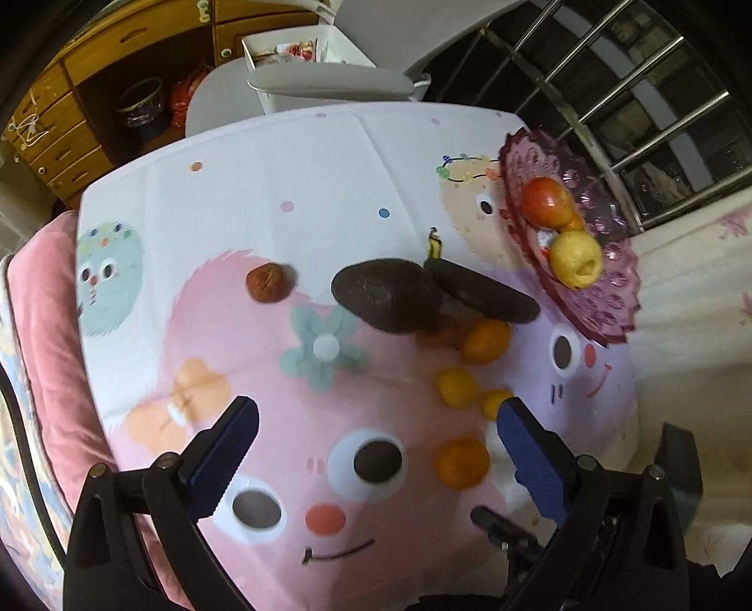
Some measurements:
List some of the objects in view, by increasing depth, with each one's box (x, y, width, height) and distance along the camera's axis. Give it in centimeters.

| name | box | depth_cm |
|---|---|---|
| dark brown avocado | [331, 258, 111, 76] | 19.7 |
| brown shriveled fruit | [246, 263, 47, 40] | 20.0 |
| orange fruit | [434, 438, 57, 53] | 20.2 |
| dark brown avocado | [424, 258, 116, 65] | 22.0 |
| orange fruit | [461, 319, 50, 46] | 22.2 |
| orange fruit | [436, 367, 44, 42] | 22.2 |
| orange fruit | [481, 388, 33, 34] | 23.6 |
| yellow pear | [549, 231, 54, 59] | 25.3 |
| red apple | [522, 177, 53, 53] | 26.3 |
| pink glass fruit bowl | [500, 129, 140, 216] | 27.4 |
| orange fruit | [560, 212, 25, 20] | 29.4 |

